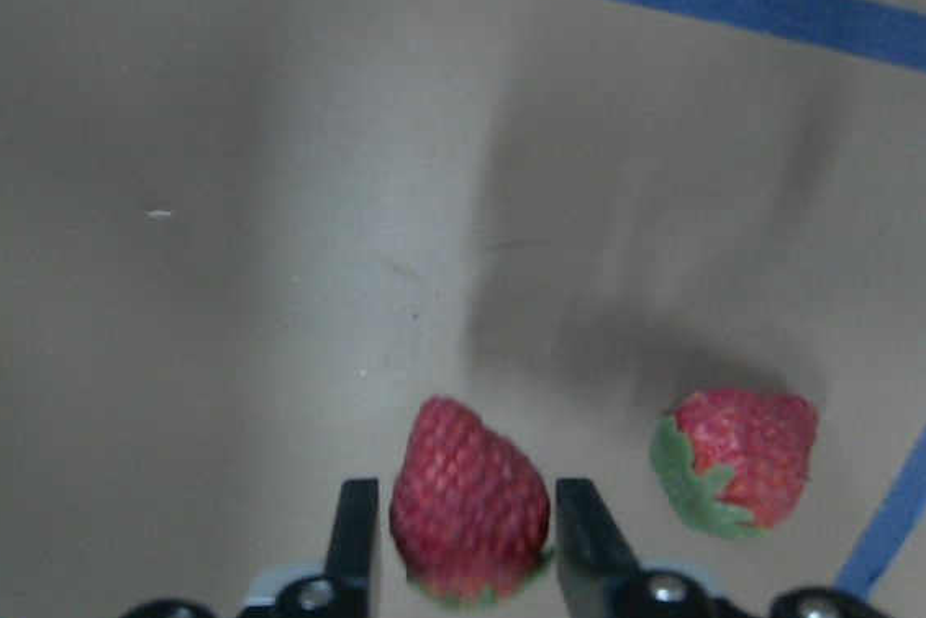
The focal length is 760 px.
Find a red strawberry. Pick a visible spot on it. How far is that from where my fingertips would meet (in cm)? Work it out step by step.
Where the fingertips would meet: pixel (466, 525), depth ~ 16.0 cm
Red strawberry: pixel (469, 499), depth ~ 13.5 cm
Forward = object depth - fingertip depth = 13.5 - 16.0 = -2.5 cm
Right of the fingertips ~ -0.1 cm
Down from the fingertips ~ -1.4 cm
Distance = sqrt(forward**2 + right**2 + down**2) = sqrt((-2.5)**2 + (-0.1)**2 + (-1.4)**2) = 2.9 cm
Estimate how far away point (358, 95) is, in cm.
16.3
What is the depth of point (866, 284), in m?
0.161
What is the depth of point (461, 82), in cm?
15.8
